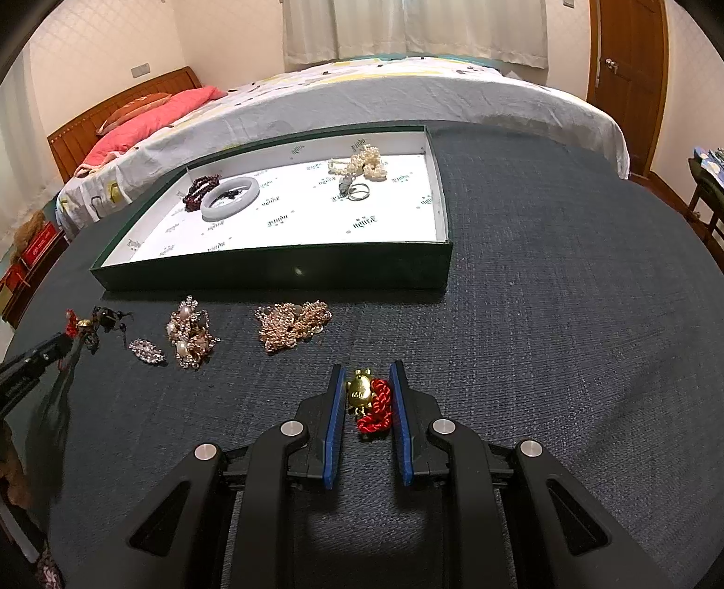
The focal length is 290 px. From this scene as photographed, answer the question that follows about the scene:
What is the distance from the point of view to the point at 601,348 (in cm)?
11.8

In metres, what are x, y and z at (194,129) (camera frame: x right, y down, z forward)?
(-0.406, -0.401, 0.521)

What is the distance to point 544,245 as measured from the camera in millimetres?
178

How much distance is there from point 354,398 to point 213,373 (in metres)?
0.086

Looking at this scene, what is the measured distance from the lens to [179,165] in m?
0.569

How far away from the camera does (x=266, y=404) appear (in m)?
0.128

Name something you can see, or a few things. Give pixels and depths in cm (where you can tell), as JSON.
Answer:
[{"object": "pale bangle", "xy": [231, 202]}, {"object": "bed", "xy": [365, 96], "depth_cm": 43.1}, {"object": "door", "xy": [626, 73]}, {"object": "green tray", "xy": [280, 272], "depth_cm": 16.2}, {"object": "dark red bead bracelet", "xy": [201, 190]}, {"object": "pearl strand", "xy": [362, 162]}]

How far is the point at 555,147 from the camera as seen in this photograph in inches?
13.45

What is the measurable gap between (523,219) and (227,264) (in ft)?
0.729

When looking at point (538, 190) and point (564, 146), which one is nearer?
point (538, 190)

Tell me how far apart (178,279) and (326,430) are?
0.554 ft

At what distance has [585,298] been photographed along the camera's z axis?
14.2 cm

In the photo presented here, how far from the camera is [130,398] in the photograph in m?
0.135

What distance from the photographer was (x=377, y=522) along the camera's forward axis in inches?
3.41

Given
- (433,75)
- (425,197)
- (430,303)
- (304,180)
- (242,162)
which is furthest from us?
(433,75)

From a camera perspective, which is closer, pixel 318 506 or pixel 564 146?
pixel 318 506

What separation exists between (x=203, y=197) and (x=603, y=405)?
407mm

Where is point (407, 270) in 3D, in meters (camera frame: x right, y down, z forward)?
(0.024, -0.013, 0.150)
